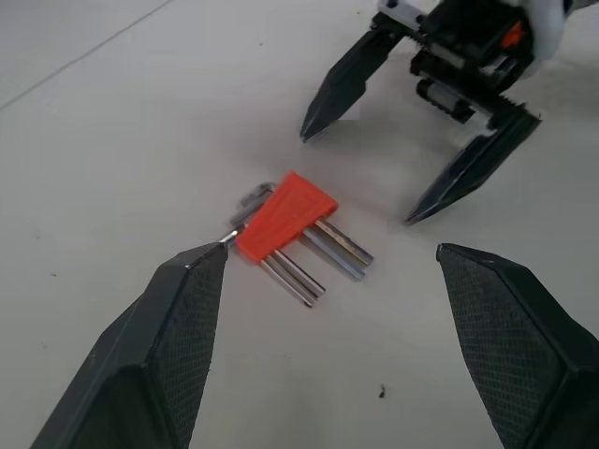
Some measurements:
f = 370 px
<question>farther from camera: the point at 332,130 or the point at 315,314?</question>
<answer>the point at 332,130</answer>
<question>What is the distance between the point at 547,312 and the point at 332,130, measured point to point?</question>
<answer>16.6 cm</answer>
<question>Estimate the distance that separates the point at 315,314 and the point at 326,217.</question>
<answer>4.8 cm</answer>
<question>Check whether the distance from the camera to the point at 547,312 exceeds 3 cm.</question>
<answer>yes</answer>
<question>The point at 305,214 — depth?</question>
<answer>17.2 cm</answer>
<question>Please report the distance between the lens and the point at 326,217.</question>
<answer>17.8 cm</answer>
